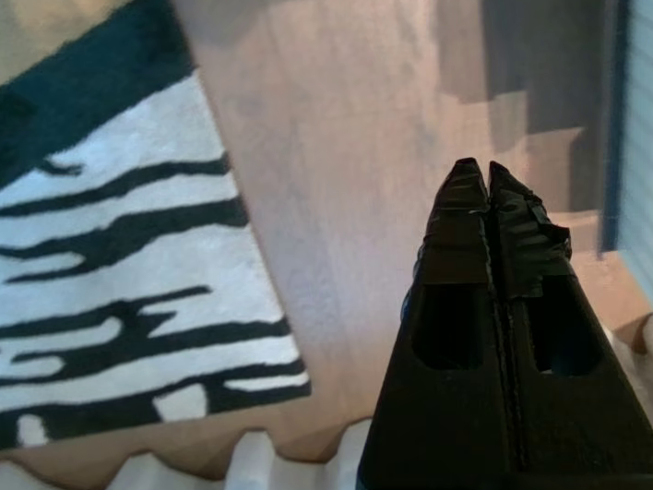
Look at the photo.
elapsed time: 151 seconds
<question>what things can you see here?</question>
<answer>a black and white patterned rug, a wooden-looking floor, a black gripper and some wavy white edging along the bottom.</answer>
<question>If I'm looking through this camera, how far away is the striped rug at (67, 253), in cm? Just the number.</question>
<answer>77.8</answer>
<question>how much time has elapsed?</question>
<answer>151 seconds have elapsed.</answer>
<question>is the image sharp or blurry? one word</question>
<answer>blurry</answer>
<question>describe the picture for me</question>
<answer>a closed black gripper points out over a light brown floor, with a zebra-like rug on the left and something pale and ridged along the bottom.</answer>
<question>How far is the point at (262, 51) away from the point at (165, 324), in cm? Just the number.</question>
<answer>39.5</answer>
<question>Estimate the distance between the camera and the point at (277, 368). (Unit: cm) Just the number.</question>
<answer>88.6</answer>
